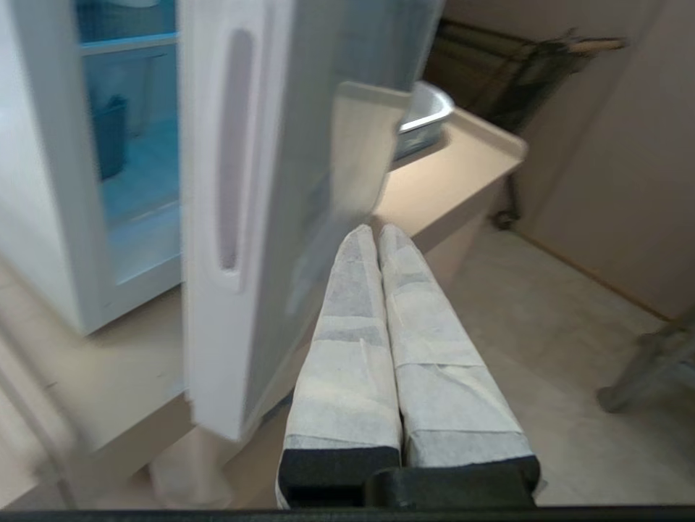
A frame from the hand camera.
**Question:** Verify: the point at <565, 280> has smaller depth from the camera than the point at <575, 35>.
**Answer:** Nope.

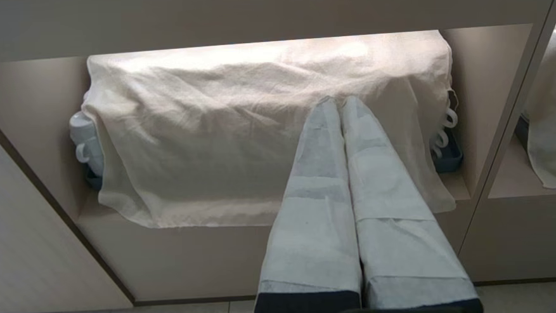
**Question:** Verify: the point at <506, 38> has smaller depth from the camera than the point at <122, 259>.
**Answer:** Yep.

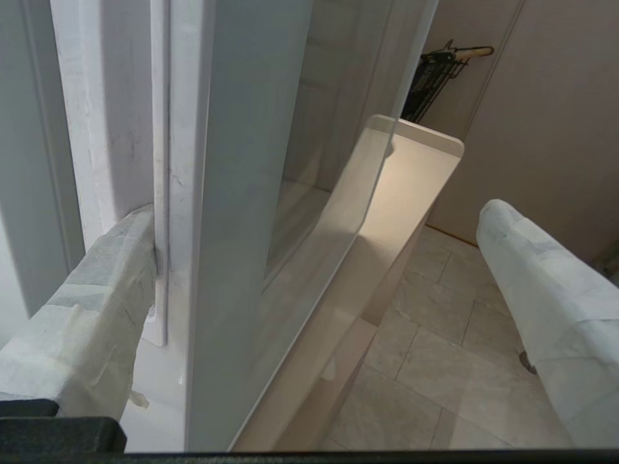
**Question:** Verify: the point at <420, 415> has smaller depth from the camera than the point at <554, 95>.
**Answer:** Yep.

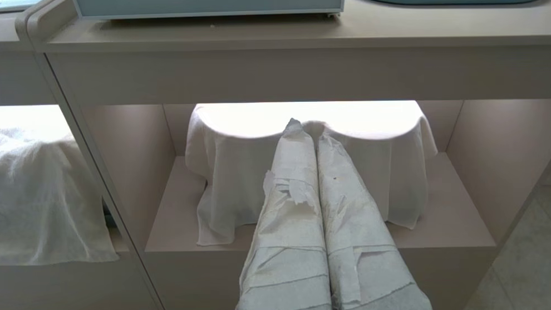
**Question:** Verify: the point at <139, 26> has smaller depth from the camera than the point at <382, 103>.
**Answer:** Yep.

